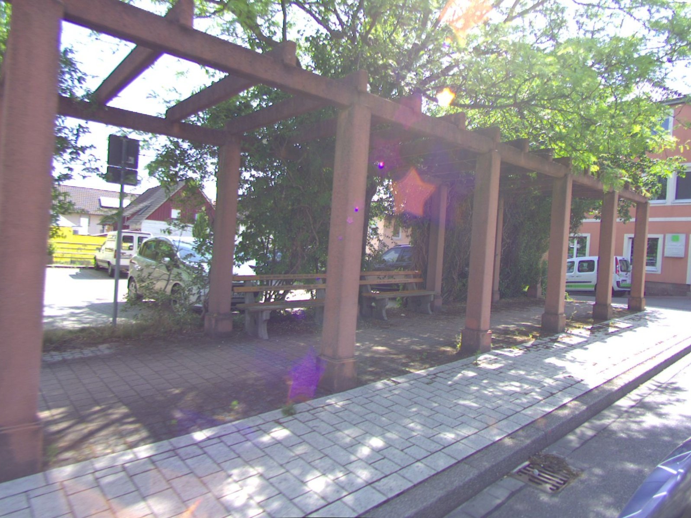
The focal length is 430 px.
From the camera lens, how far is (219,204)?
665cm

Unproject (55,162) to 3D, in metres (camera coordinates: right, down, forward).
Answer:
(-3.68, -1.17, 5.27)

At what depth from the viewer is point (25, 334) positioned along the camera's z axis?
539 centimetres

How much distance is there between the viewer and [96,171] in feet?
15.9

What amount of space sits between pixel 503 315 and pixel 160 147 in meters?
7.08

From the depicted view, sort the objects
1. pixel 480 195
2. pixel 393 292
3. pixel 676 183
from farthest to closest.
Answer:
pixel 676 183 > pixel 480 195 > pixel 393 292

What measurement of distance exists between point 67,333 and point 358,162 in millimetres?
5138

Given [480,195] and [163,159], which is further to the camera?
[480,195]

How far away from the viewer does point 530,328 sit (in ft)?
23.8

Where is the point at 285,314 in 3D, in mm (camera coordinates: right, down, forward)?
(-1014, 906, 7225)

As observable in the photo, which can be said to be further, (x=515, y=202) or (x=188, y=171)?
(x=515, y=202)

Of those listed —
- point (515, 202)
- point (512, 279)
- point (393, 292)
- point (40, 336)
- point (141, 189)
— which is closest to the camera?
point (40, 336)

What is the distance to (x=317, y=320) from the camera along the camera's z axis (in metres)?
7.31

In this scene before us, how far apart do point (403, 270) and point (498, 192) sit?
3.64 m

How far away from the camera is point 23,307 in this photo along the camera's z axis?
26.7 feet

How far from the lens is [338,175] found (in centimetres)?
736

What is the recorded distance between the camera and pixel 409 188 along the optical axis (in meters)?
9.25

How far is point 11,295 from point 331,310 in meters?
7.92

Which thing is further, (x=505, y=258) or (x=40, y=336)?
(x=505, y=258)

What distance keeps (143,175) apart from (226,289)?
1878 mm

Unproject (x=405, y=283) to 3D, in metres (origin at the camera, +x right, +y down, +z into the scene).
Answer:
(1.39, 0.54, 9.99)

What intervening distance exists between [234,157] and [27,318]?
14.6ft

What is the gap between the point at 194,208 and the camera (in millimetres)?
6319
